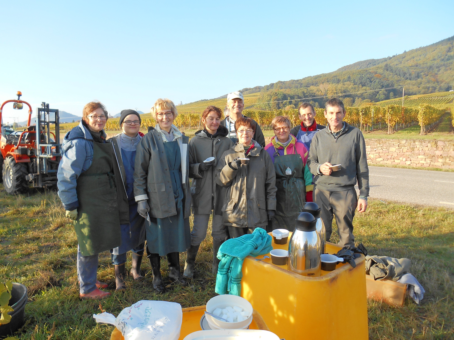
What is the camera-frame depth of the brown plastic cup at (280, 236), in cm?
204.7
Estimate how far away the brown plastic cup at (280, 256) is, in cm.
164.6
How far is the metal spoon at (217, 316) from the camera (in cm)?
114.1
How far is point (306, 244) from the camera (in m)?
1.489
